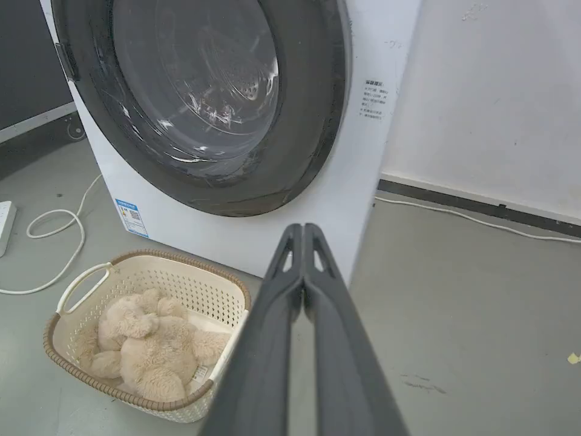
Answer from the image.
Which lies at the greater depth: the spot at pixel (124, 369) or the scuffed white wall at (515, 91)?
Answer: scuffed white wall at (515, 91)
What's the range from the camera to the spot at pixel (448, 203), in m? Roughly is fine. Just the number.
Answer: 0.99
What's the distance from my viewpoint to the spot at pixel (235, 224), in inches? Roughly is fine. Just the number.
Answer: 25
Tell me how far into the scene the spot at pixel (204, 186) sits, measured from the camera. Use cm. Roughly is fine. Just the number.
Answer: 53
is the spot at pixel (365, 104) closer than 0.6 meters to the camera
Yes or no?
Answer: Yes
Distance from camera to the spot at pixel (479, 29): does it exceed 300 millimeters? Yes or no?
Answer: Yes
